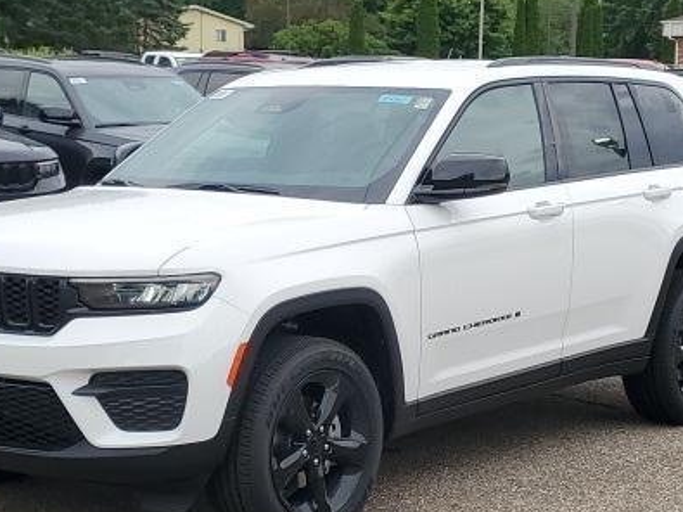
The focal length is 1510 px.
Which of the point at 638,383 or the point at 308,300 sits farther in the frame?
the point at 638,383

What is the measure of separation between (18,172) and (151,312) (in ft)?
24.9

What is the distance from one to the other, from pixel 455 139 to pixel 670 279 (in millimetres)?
1618

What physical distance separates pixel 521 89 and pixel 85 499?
8.31ft

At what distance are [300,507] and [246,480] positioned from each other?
327 millimetres

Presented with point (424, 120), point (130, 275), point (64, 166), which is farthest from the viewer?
point (64, 166)

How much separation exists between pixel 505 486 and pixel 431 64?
1.89 meters

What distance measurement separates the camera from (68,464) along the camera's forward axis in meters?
4.90

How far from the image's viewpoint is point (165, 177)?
6336 millimetres

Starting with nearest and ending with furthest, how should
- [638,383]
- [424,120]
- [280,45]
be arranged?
1. [424,120]
2. [638,383]
3. [280,45]

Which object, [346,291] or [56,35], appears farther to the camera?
[56,35]

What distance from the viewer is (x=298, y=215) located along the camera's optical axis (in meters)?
5.50

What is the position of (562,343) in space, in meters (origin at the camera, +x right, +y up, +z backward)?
(0.96, -0.38, -6.52)

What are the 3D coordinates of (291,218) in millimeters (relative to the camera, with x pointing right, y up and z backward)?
(-180, 133, -5437)

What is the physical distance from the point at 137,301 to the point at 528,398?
216 centimetres

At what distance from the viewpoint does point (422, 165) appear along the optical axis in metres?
5.89

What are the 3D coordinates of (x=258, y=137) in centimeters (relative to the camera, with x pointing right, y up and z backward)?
(-35, 49, -634)

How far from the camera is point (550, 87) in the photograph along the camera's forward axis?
6719 millimetres

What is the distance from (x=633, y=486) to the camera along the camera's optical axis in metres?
6.24

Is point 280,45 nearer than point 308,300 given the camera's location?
No

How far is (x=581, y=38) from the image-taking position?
64.6m

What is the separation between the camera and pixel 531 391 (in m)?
6.41

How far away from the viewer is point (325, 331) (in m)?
5.61
